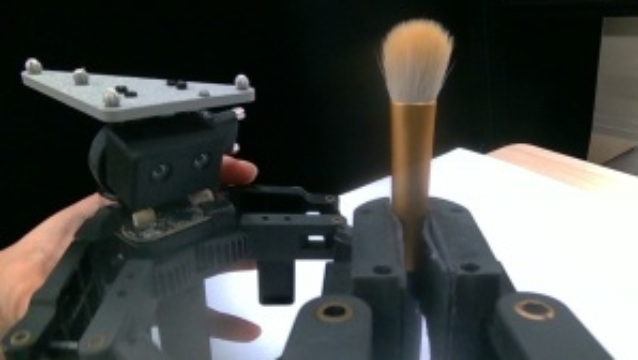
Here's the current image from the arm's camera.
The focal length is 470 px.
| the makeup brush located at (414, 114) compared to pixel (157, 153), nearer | the makeup brush located at (414, 114) |
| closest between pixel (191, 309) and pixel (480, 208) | pixel (191, 309) |
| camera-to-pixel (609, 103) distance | 152.2 cm |
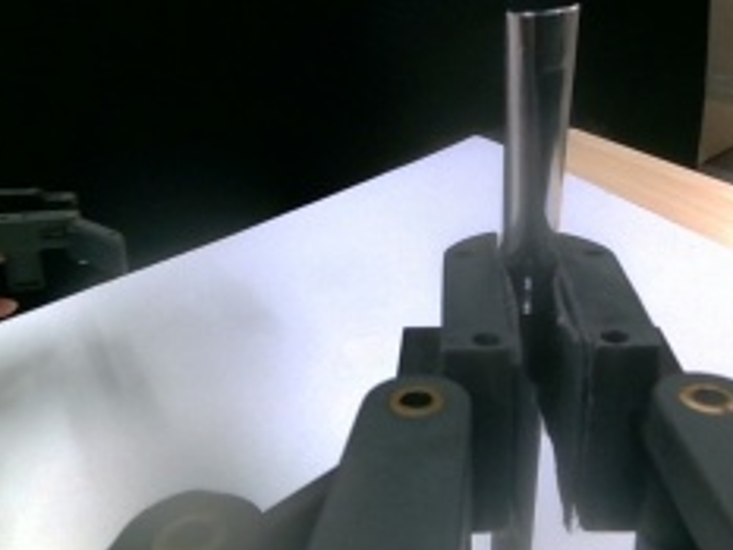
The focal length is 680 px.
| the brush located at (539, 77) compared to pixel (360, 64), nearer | the brush located at (539, 77) |
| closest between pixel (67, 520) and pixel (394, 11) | pixel (67, 520) |
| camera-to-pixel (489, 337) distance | 7.9 cm |
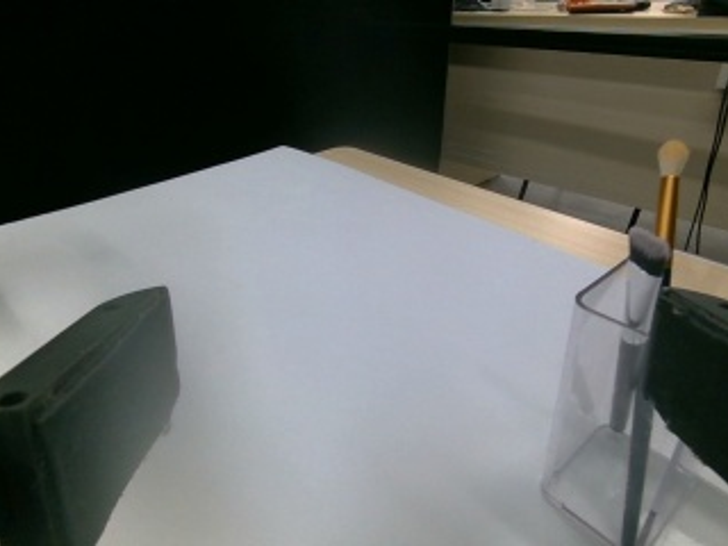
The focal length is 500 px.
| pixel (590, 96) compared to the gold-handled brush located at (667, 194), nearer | the gold-handled brush located at (667, 194) |
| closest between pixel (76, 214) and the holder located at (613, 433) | the holder located at (613, 433) |
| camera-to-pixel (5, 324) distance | 34.8 cm |
